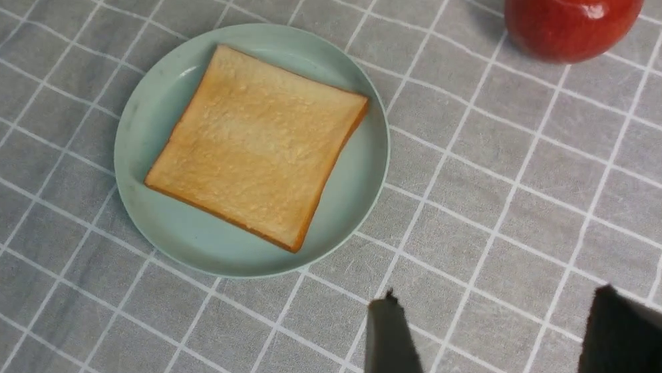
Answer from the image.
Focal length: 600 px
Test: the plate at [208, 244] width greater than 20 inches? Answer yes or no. no
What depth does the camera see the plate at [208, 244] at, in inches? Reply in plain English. The distance between the lens and the plate at [208, 244] is 15.9 inches.
